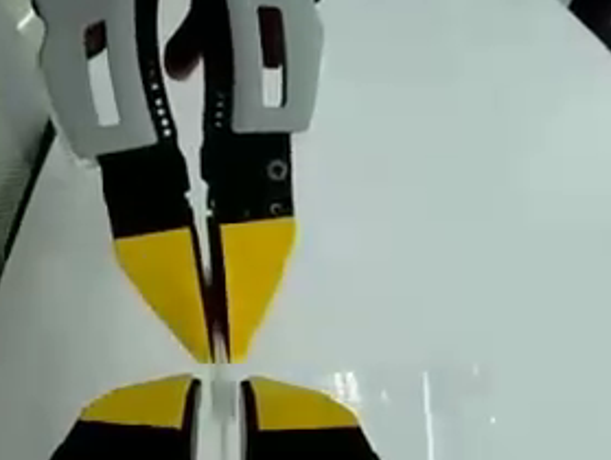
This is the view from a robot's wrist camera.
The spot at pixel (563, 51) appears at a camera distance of 82.5 cm.
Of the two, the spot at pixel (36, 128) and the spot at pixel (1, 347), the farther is the spot at pixel (36, 128).
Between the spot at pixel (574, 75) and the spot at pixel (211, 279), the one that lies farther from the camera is the spot at pixel (574, 75).
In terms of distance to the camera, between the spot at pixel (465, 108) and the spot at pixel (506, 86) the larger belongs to the spot at pixel (506, 86).
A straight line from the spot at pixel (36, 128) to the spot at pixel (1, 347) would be 16.1 cm long.
